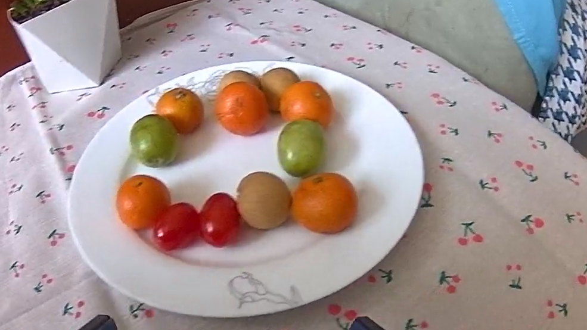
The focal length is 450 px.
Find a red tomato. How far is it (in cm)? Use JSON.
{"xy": [220, 217], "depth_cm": 21.0}
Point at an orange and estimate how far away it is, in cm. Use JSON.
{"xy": [326, 198], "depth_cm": 19.7}
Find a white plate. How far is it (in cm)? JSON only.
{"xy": [283, 268], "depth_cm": 19.7}
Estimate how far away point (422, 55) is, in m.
0.308
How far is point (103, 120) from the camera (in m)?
0.318
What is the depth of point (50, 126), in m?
0.321
